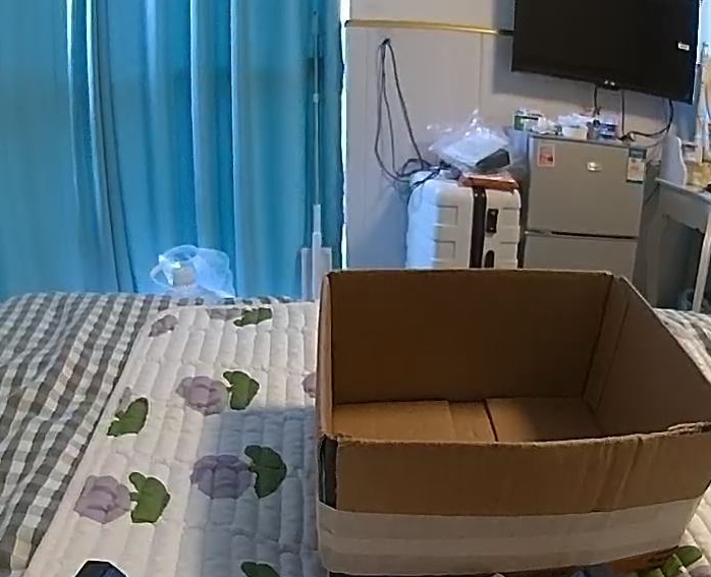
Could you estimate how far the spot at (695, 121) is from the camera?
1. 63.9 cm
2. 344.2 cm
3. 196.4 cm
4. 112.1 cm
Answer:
3
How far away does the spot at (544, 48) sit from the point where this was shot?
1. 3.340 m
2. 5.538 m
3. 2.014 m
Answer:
3
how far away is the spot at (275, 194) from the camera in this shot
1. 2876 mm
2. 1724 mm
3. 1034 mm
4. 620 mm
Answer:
2
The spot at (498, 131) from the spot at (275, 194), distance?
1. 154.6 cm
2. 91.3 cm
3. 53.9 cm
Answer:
2
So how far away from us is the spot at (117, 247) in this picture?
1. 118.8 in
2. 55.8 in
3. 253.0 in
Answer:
2
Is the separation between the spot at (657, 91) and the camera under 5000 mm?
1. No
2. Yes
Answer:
2
